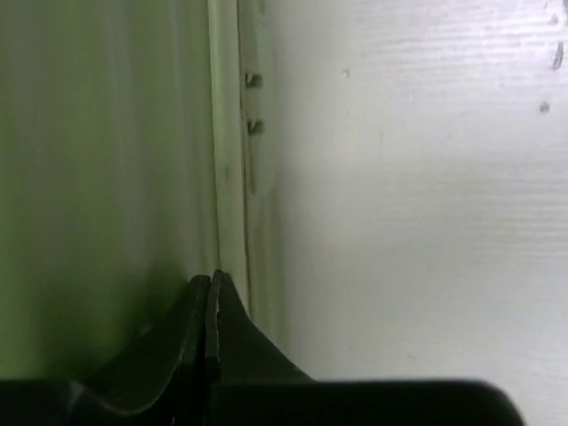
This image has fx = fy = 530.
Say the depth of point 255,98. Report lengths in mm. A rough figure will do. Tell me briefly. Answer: Around 290 mm.
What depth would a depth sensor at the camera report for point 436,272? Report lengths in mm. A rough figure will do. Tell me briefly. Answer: Looks like 281 mm.
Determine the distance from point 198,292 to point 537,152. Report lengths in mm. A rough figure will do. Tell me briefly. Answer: approx 197 mm
